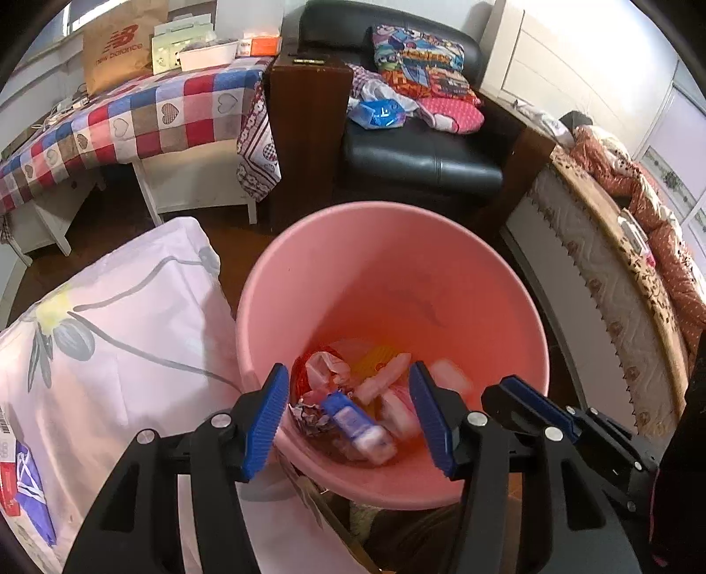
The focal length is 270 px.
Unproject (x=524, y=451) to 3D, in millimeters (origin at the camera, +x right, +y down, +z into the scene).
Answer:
(56, 48, 64)

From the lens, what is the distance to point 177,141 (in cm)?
51.0

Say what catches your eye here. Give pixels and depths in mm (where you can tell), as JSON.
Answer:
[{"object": "pink plastic bin", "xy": [335, 282], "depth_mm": 279}, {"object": "bed", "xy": [618, 264]}, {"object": "white floral bedsheet", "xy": [110, 331]}, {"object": "blue Tempo tissue pack", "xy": [353, 419]}, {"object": "black armchair", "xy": [419, 149], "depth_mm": 667}, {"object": "checked table", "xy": [132, 118]}]

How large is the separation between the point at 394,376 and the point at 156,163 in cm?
83.9

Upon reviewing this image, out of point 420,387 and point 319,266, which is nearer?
point 420,387

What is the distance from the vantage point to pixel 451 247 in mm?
240

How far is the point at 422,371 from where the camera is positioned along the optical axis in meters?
0.110

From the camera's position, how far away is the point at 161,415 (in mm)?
135

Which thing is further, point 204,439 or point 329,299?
point 329,299

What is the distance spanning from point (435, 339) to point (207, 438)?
0.285 m

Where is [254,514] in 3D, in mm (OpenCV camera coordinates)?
(-56, 125, 115)

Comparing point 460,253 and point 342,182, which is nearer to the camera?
point 460,253

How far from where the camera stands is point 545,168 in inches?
28.29

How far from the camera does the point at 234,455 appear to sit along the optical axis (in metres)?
0.066

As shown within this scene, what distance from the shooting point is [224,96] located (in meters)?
0.456

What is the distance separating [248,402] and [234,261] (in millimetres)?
789

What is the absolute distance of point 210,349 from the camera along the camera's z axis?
0.167 m

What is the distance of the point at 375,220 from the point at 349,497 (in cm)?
20.8
